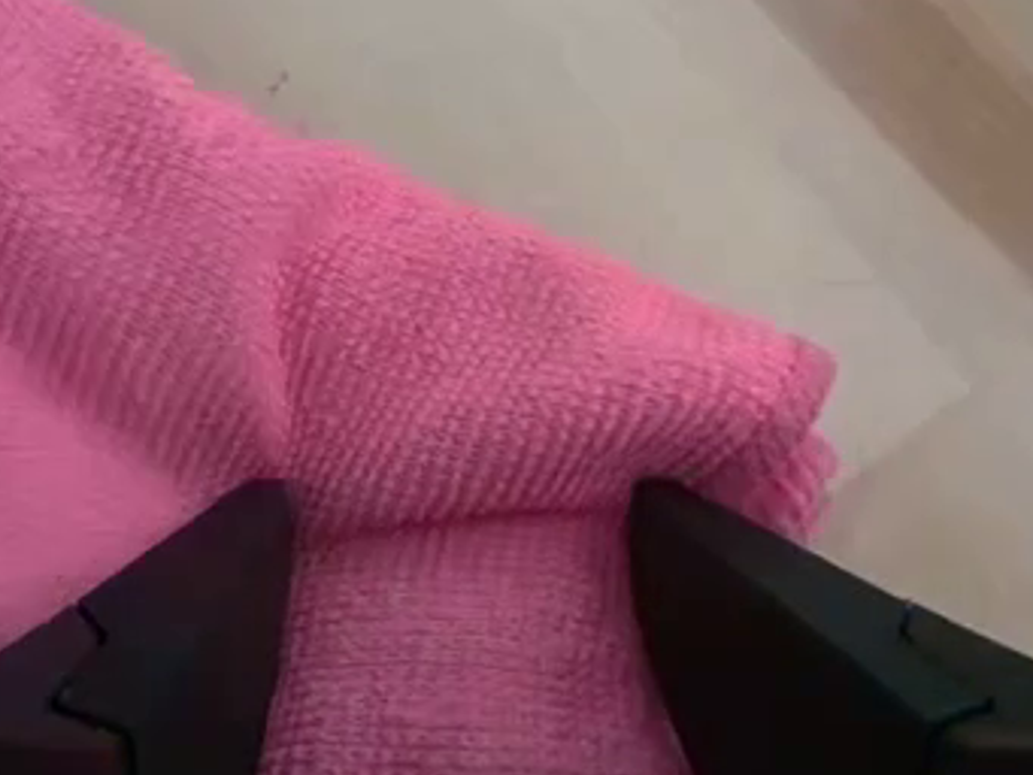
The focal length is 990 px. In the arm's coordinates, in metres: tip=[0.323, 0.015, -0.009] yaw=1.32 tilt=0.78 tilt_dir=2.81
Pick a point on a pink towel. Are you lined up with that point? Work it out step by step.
Pink towel: at (477, 376)
Where the gripper would land if it went straight down: (473, 517)
Offset right in the image ≈ -0.002 m
Offset up in the image ≈ 0.011 m
Image right, in the arm's axes = (cos(yaw), sin(yaw)) = (cos(1.32), sin(1.32)) = (0.248, 0.969)
Image up, in the arm's axes = (-sin(yaw), cos(yaw)) = (-0.969, 0.248)
Move = offset right × image right + offset up × image up = -0.002 × (0.248, 0.969) + 0.011 × (-0.969, 0.248) = (-0.011, 0.001) m
Goal = tip + move = (0.323, 0.015) + (-0.011, 0.001) = (0.312, 0.016) m
Distance to move = √((-0.011)² + 0.001²) = 0.011 m
Lined up (within 0.02 m)? 0.011 < 0.02, so yes
